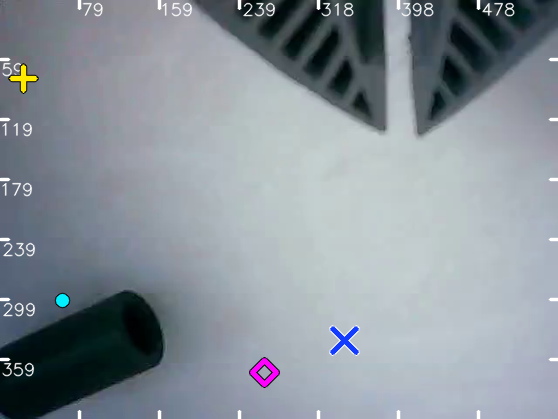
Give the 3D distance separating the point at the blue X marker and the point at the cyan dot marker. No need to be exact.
Somewhere around 134 millimeters.

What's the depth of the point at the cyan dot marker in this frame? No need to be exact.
The point at the cyan dot marker sits about 189 millimeters away.

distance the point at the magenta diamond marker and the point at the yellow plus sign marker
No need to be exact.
Roughly 214 millimeters in a straight line.

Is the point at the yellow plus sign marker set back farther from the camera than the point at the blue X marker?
yes

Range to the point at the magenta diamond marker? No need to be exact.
The point at the magenta diamond marker sits about 168 millimeters away.

